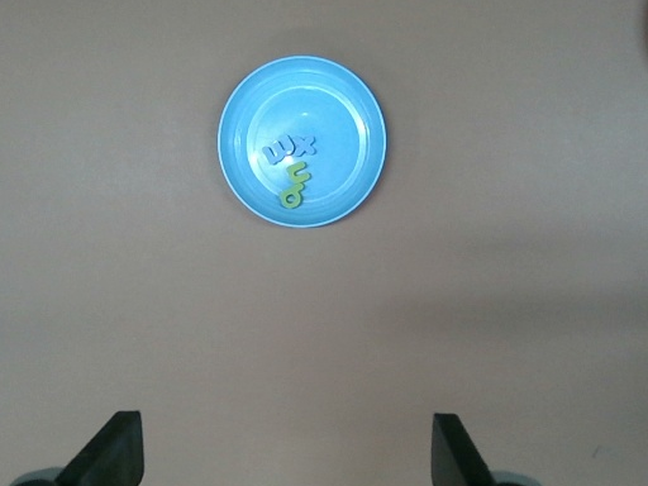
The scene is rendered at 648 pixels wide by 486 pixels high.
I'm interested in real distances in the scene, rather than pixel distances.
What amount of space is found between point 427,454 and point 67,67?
0.670 m

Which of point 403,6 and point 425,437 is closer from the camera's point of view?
point 403,6

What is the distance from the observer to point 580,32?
0.582m

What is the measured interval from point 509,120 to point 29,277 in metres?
0.636

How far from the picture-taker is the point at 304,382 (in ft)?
2.071

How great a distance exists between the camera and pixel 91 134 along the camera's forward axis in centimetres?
60.9

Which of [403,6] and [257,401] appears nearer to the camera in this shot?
[403,6]

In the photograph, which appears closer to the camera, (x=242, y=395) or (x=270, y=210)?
(x=270, y=210)

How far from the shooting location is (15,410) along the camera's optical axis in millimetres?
646

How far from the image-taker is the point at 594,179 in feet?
1.961

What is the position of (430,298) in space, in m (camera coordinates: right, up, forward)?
(0.134, -0.069, 0.616)

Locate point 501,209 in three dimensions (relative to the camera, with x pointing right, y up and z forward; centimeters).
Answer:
(21.8, 4.1, 60.4)

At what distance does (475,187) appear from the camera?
0.602m

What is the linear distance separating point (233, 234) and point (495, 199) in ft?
1.070

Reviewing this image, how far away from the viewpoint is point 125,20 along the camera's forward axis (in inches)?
23.40

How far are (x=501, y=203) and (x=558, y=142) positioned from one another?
3.86 inches

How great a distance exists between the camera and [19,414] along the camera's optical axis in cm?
64.6

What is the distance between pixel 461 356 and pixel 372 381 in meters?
0.117

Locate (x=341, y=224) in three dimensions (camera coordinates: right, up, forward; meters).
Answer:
(0.021, 0.022, 0.611)

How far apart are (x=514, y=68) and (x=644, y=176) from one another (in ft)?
0.675

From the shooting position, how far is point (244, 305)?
62.4 cm
